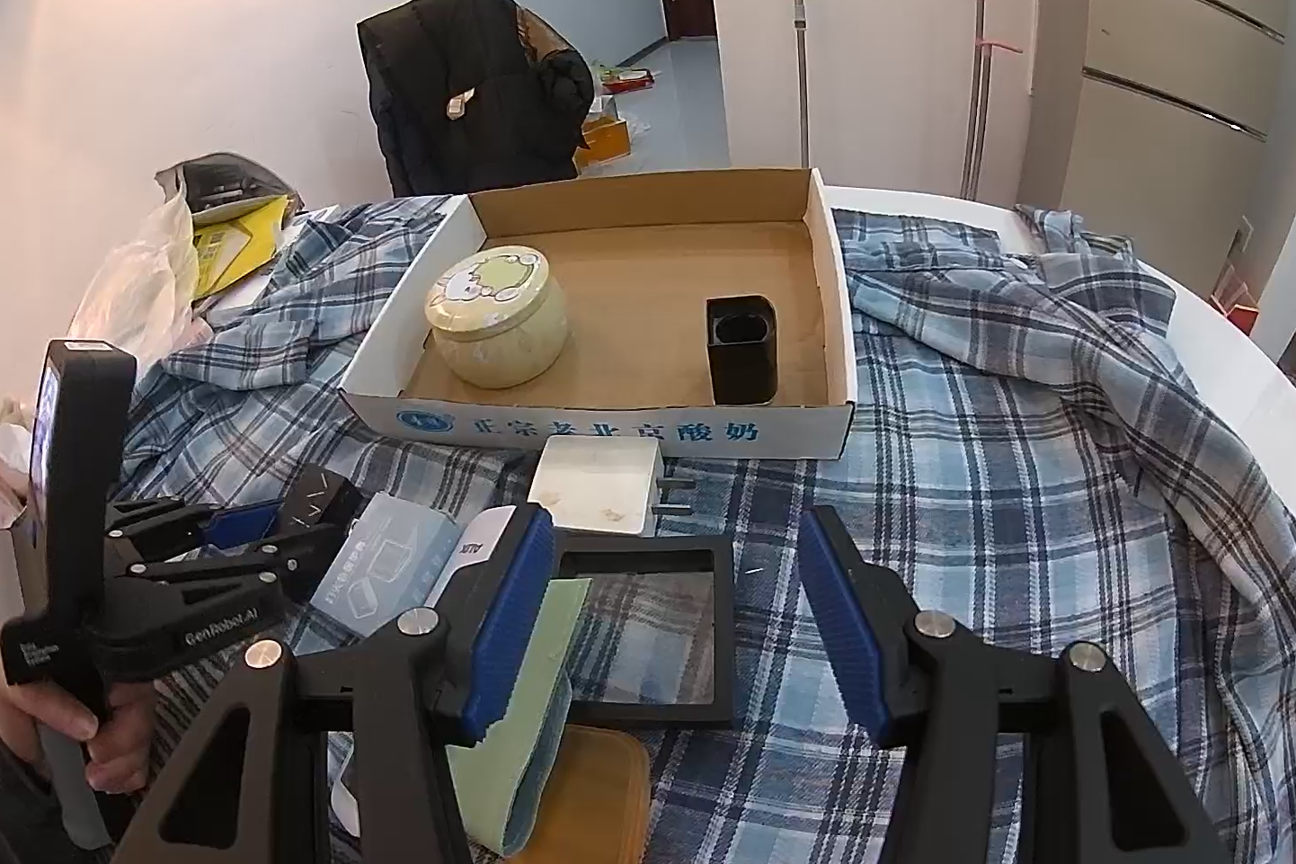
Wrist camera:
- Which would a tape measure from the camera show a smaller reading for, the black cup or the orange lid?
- The orange lid
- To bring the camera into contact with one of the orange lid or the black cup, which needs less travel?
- The orange lid
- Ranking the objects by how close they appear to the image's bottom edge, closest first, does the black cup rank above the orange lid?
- No
